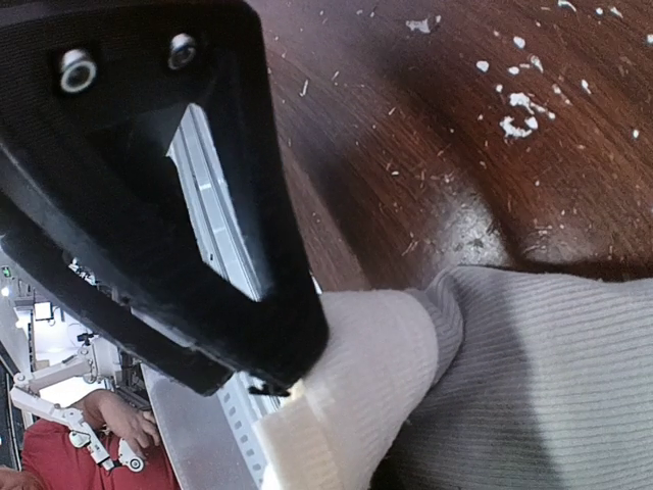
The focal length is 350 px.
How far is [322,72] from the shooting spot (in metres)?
0.138

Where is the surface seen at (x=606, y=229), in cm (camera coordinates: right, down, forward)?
(6.4, -0.3, 6.3)

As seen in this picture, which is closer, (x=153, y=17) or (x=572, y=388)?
(x=153, y=17)

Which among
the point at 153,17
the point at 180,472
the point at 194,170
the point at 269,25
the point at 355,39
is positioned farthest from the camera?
the point at 180,472

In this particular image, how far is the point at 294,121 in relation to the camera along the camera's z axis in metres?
0.155

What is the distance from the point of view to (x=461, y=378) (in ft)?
0.273

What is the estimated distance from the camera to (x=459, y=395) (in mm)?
82

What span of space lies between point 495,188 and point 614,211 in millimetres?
33

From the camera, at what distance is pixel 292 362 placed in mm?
56

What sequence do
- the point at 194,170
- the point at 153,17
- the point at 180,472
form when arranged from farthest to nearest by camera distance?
the point at 180,472, the point at 194,170, the point at 153,17

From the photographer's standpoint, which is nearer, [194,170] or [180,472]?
[194,170]

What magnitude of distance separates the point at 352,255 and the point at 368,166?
3.3 centimetres

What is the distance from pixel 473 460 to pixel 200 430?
30.5cm

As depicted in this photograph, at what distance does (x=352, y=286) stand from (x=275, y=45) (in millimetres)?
135

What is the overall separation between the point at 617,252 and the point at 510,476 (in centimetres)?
6.1

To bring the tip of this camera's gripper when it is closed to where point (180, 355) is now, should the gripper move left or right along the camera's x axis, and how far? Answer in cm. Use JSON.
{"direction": "left", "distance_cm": 4.2}

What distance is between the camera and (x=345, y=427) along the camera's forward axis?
0.173 ft

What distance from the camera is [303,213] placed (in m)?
0.151

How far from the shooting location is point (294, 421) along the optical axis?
51 millimetres

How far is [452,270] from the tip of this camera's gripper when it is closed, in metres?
0.057

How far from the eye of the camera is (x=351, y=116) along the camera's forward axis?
0.126m

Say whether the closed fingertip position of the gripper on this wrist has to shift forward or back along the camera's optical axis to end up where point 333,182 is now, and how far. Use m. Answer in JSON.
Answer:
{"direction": "forward", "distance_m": 0.043}

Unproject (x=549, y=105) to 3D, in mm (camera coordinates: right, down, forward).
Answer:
(55, -35, 71)

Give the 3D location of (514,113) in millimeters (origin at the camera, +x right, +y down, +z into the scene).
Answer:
(49, -34, 79)

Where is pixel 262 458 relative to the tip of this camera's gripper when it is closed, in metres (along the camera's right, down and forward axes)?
(-0.046, 0.085, 0.100)

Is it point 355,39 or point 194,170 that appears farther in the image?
point 194,170

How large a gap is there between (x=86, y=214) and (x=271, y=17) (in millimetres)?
185
